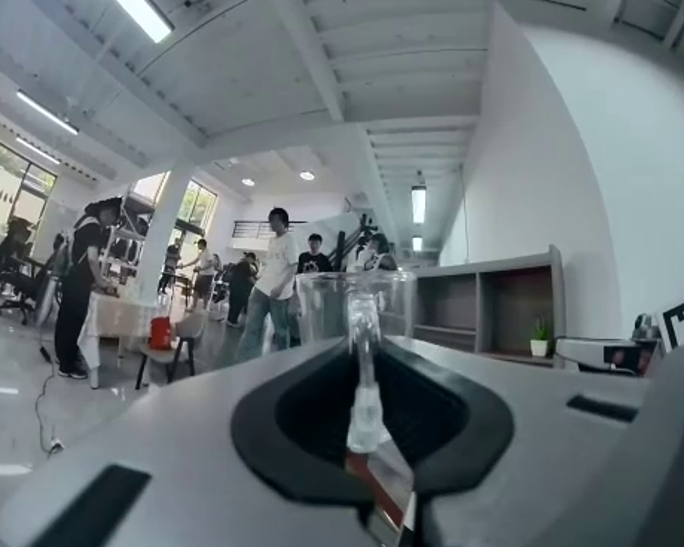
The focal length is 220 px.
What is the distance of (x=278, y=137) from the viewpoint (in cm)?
203.7

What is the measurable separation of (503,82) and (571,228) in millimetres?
1065

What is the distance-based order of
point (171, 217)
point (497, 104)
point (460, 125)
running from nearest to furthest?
point (497, 104) < point (460, 125) < point (171, 217)

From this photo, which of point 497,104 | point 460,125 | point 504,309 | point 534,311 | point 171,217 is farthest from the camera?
point 171,217

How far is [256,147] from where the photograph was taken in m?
2.23

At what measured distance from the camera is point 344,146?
6.849 ft

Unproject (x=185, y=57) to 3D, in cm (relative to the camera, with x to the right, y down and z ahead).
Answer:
(-150.8, -184.9, 124.3)

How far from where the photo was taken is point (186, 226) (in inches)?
169.05

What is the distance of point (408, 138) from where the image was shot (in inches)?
84.20

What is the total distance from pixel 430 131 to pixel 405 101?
518 millimetres

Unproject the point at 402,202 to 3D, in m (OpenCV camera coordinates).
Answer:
(1.056, -1.229, 3.704)

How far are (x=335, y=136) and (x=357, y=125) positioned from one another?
0.27 meters

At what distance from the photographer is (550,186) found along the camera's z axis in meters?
0.62

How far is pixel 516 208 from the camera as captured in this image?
0.97 m

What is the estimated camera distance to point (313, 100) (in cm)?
176.7

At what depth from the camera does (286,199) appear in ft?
15.99

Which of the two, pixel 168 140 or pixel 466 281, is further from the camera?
pixel 168 140

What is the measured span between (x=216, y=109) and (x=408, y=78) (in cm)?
209.7

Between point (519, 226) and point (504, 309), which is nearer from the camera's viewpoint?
point (504, 309)

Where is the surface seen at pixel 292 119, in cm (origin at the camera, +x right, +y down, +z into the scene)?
(-55.9, -158.4, 199.1)

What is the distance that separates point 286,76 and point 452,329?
7.441 feet

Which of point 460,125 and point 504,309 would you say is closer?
point 504,309

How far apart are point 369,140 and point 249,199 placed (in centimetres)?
377.2
